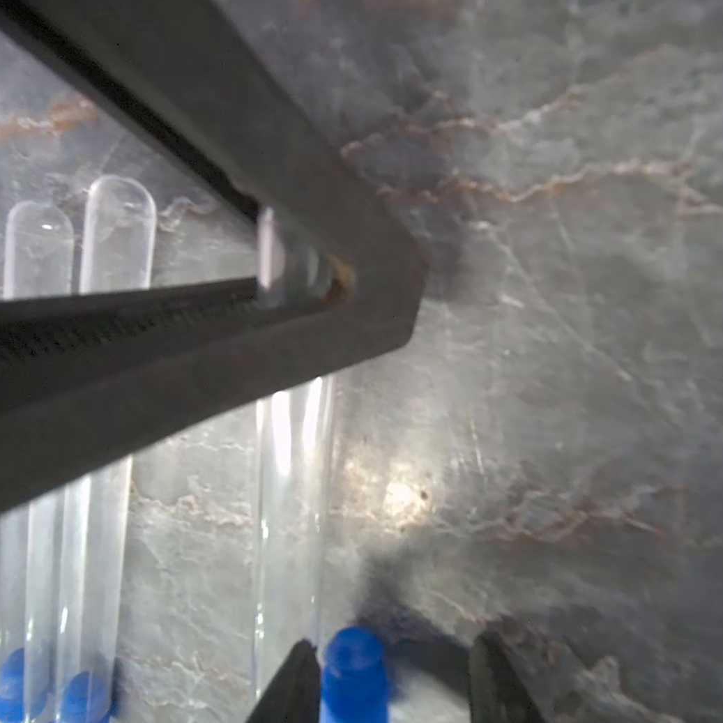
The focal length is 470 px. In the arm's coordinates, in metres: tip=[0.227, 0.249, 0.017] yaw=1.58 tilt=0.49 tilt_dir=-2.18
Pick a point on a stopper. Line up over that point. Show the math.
Stopper: pixel (353, 692)
Going straight down, the gripper lands at: (410, 643)
Offset right in the picture ≈ -0.008 m
Offset up in the picture ≈ -0.007 m
Picture right, in the arm's axes = (cos(yaw), sin(yaw)) = (cos(1.58), sin(1.58)) = (-0.009, 1.000)
Picture up, in the arm's axes = (-sin(yaw), cos(yaw)) = (-1.000, -0.009)
Move = offset right × picture right + offset up × picture up = -0.008 × (-0.009, 1.000) + (-0.007) × (-1.000, -0.009) = (0.007, -0.008) m
New position = tip + move = (0.227, 0.249) + (0.007, -0.008) = (0.234, 0.241) m
Length of the move = √(0.007² + (-0.008)²) = 0.011 m
Lined up before the move (within 0.02 m)? 0.011 < 0.02, so yes
